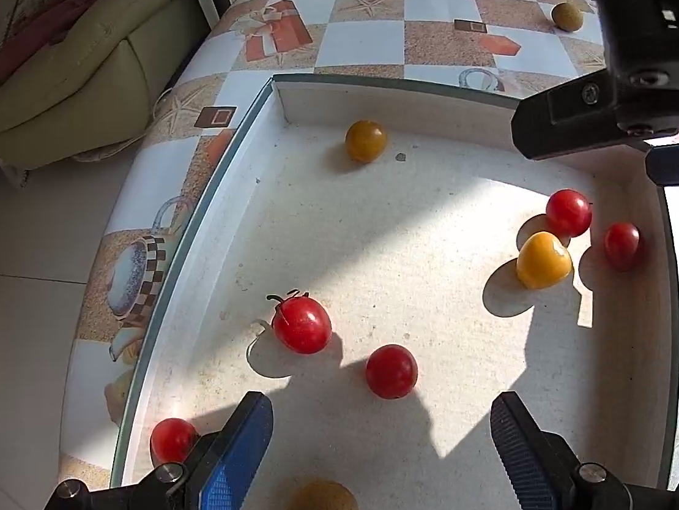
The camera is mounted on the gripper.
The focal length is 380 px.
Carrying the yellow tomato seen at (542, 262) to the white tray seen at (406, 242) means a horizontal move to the left in the frame.
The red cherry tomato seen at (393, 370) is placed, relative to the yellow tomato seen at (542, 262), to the left in this shot.
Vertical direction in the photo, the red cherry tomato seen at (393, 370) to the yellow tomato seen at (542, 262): up.
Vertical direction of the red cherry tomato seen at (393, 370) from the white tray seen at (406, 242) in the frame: down
